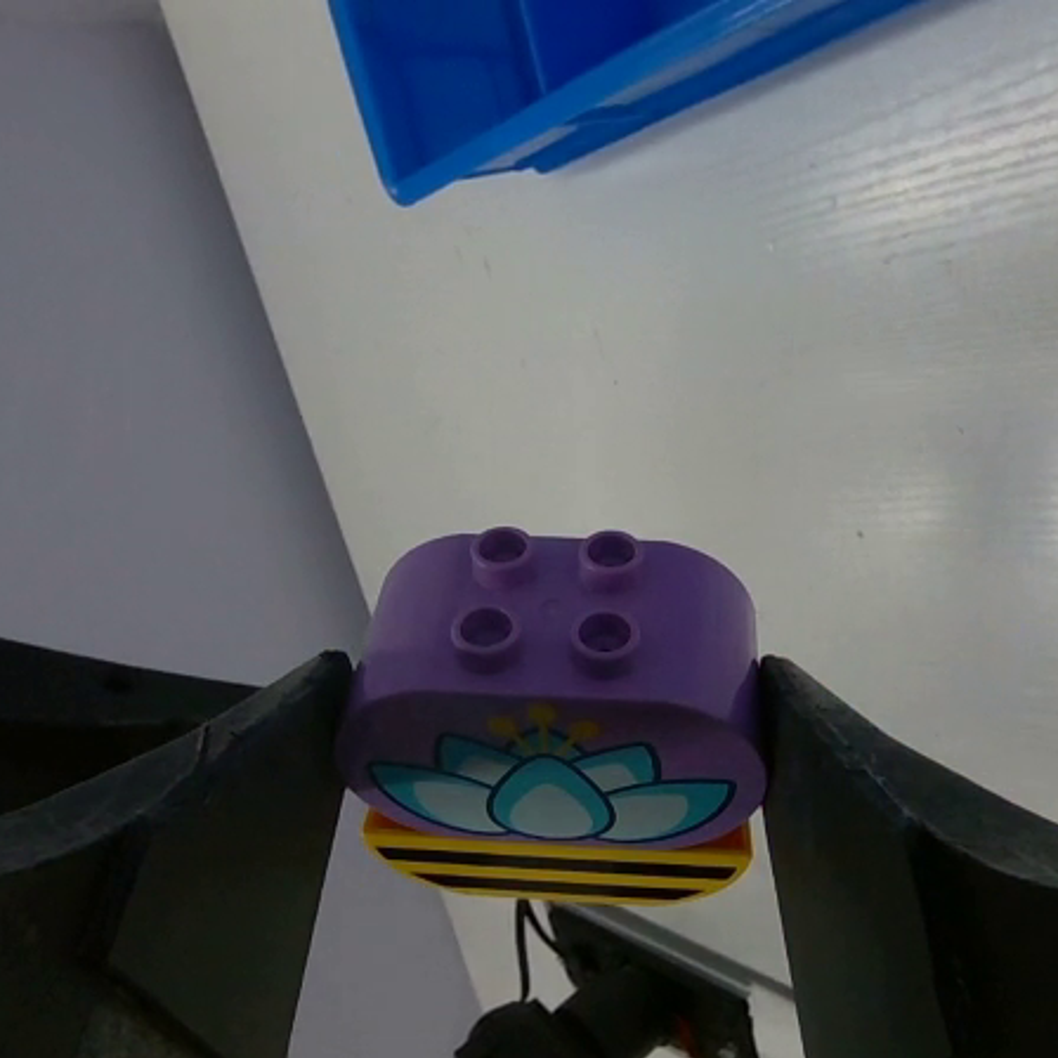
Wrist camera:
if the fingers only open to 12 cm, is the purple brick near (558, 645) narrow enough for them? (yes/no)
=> yes
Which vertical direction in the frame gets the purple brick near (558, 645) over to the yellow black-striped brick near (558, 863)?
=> down
